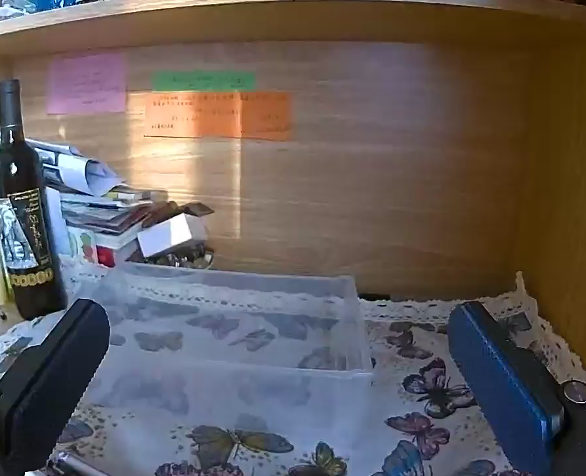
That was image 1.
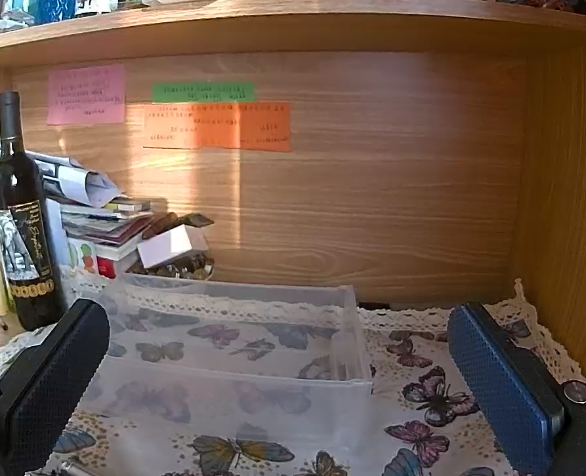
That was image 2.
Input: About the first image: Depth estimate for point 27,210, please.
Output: 385 mm
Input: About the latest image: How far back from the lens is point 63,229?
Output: 442 mm
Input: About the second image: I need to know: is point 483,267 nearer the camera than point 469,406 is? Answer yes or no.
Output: no
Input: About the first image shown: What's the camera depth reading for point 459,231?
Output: 514 mm
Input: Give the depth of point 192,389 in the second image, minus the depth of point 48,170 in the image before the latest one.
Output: -146 mm
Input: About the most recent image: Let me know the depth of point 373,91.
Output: 472 mm
